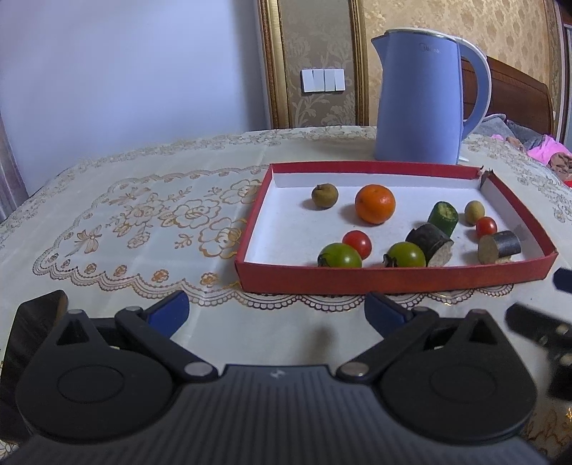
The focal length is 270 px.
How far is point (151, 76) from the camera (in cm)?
82.3
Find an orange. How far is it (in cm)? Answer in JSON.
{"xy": [374, 204], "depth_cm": 25.3}
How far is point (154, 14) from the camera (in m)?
0.688
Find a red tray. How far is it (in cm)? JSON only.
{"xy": [375, 281], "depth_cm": 18.2}
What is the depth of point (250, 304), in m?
0.201
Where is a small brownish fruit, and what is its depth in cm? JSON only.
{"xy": [324, 196], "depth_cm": 28.7}
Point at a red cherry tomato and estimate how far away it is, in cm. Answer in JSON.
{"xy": [358, 243], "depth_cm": 21.8}
